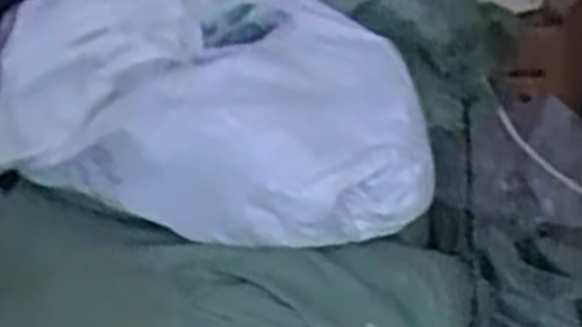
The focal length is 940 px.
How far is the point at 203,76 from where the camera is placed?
4.249ft

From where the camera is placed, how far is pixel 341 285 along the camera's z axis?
119.9 centimetres

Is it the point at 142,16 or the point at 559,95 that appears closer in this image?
the point at 142,16

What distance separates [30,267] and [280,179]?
0.40 meters

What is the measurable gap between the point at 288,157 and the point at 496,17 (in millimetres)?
740

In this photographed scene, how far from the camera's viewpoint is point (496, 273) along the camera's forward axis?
1.58 meters

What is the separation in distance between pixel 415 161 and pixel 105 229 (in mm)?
434

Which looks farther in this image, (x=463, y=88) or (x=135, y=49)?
(x=463, y=88)

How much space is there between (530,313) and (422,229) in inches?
12.78

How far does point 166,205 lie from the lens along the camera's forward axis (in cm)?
126.8

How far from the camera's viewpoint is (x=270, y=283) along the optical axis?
1.16 metres

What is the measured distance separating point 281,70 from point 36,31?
375 mm

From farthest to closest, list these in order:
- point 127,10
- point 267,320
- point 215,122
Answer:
point 127,10, point 215,122, point 267,320

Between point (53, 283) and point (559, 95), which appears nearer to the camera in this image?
point (53, 283)

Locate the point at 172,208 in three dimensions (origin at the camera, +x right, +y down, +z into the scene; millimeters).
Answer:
(-157, 59, 1262)

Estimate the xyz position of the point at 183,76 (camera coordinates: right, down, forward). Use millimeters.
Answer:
(-148, -121, 1308)

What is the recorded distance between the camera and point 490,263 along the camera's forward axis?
1594 mm

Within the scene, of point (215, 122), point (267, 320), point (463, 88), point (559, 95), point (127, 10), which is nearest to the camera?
point (267, 320)

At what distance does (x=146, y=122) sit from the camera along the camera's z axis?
1318 mm

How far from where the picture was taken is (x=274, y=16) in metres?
1.49

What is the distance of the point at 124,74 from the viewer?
1366 millimetres

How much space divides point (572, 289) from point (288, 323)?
637 millimetres

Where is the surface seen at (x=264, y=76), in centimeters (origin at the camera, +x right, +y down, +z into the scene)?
(-3.8, -12.8, 137.5)
